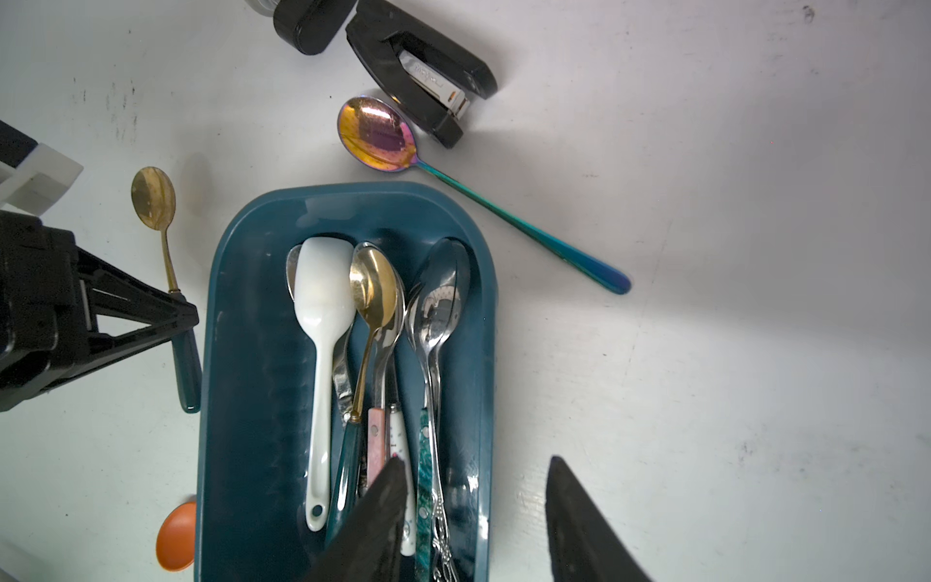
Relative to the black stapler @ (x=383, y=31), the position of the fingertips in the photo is lower.
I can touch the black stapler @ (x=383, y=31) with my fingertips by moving 52mm to the left, 131mm up and 182mm forward.
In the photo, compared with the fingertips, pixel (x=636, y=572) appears lower.
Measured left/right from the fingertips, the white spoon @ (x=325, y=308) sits 91mm to the left.
